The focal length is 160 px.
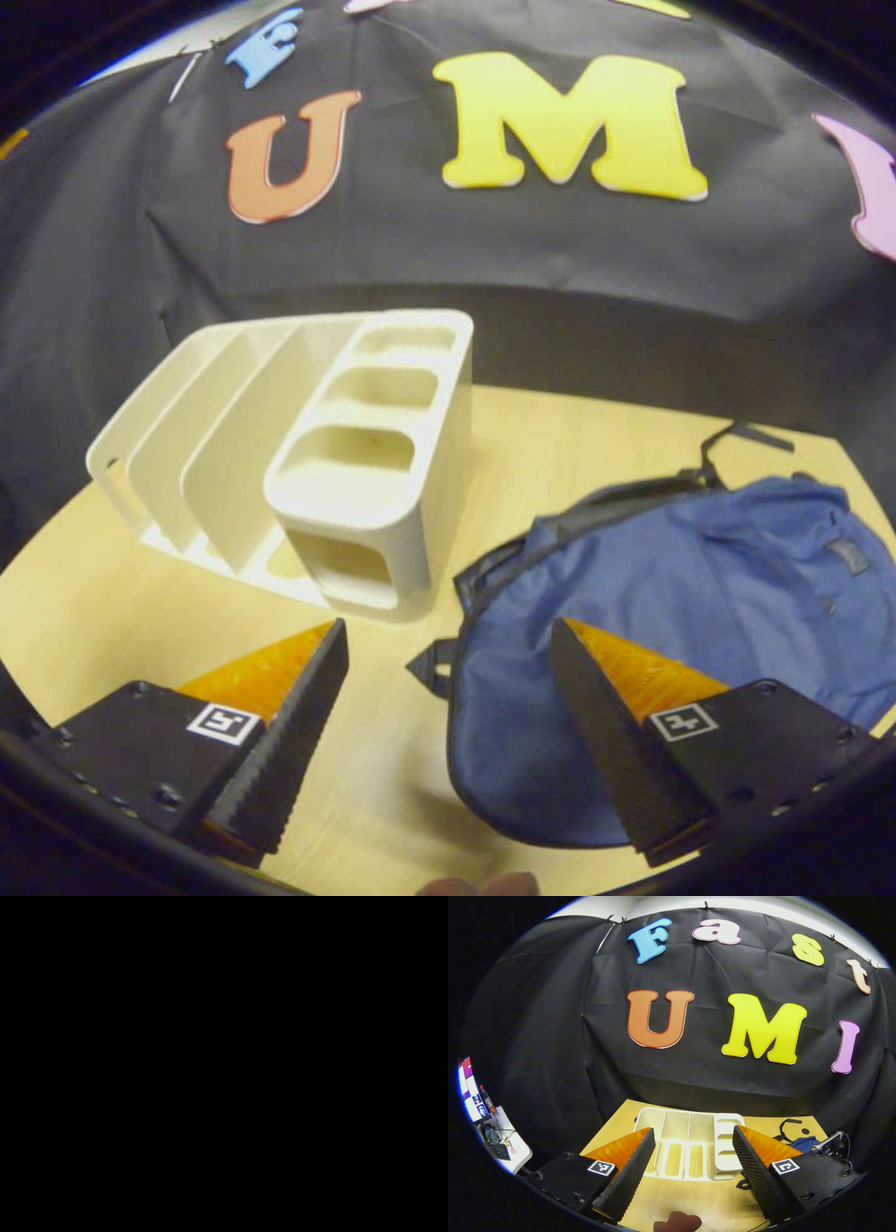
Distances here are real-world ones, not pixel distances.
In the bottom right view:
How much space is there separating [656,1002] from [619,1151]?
60.2 centimetres

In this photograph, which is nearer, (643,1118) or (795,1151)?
(795,1151)

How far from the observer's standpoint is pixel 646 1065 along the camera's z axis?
689 millimetres

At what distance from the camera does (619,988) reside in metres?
0.594

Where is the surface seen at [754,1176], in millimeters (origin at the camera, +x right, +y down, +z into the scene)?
(50, 84, 64)

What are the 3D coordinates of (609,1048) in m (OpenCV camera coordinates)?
(-0.303, -0.085, 0.707)

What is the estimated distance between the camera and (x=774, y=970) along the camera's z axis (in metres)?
0.387

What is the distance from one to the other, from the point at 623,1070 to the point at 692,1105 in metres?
0.381

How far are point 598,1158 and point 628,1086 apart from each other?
717 millimetres

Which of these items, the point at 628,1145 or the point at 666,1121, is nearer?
the point at 628,1145

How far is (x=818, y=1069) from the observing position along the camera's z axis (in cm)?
46.2

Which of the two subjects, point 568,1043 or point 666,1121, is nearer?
point 666,1121

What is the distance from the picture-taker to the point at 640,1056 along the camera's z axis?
0.682m

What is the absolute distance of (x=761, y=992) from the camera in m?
0.442

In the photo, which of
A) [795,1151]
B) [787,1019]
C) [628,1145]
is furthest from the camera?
[787,1019]

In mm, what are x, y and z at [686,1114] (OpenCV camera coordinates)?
(42, 178, 452)

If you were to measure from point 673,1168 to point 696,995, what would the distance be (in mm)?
700

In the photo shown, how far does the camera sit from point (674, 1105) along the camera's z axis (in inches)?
28.65

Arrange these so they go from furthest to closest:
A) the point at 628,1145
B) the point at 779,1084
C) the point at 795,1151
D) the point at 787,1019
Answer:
the point at 779,1084
the point at 787,1019
the point at 628,1145
the point at 795,1151

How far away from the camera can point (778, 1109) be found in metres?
0.597

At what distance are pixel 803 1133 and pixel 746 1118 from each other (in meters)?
0.316

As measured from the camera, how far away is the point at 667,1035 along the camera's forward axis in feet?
2.027

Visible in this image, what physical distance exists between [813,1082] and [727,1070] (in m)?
0.448
